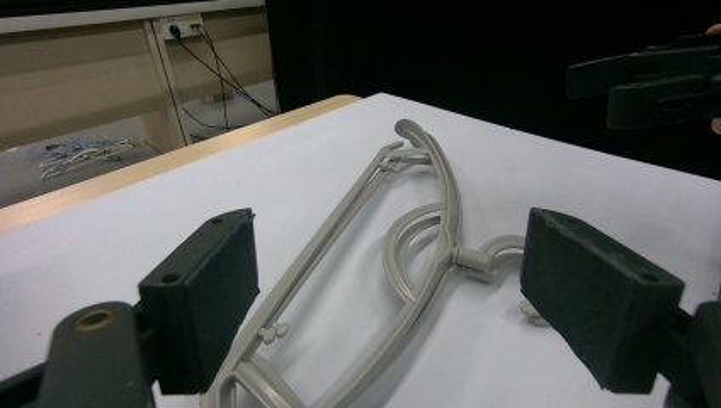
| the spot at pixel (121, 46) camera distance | 1364 mm |
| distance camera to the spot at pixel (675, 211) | 367 mm |
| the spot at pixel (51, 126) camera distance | 1319 mm |
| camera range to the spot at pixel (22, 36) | 1156 mm |
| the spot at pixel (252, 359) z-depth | 212 mm |
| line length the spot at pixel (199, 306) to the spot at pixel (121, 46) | 1669 mm |
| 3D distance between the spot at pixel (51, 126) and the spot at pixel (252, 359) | 1570 mm |
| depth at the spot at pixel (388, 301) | 278 mm |
